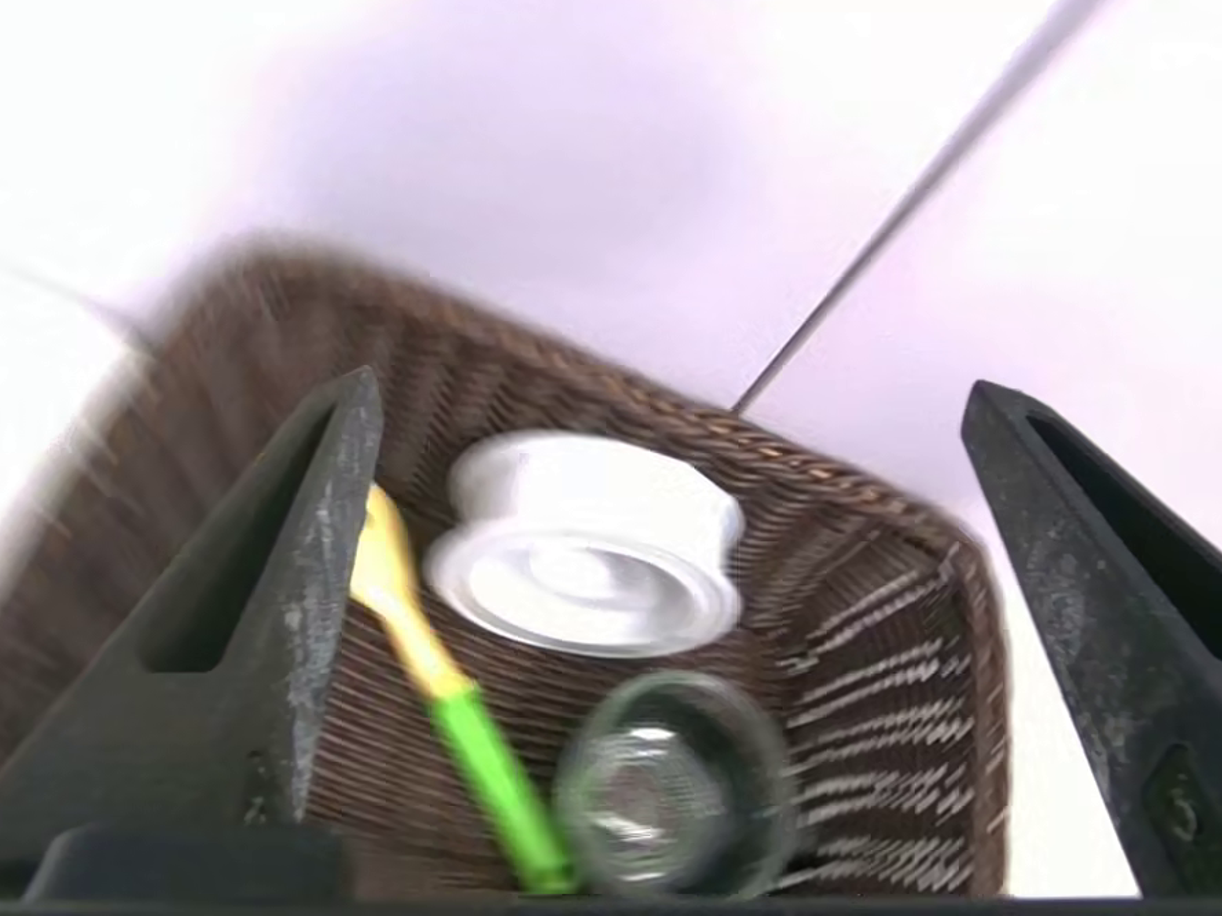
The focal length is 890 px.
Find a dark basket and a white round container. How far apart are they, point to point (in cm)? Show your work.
Dark basket: pixel (860, 649), depth ≈ 36.2 cm
White round container: pixel (584, 548), depth ≈ 31.2 cm
Offset in the image plane ≈ 12.1 cm
Depth offset = 36.2 − 31.2 = 5.0 cm
Total distance = √(offset in the image plane² + depth offset²) = √(12.1² + 5.0²) = 13.1 cm
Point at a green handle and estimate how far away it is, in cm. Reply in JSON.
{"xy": [504, 794], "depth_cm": 32.2}
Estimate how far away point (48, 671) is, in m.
0.226
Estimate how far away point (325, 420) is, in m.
0.113
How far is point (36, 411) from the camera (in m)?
0.365
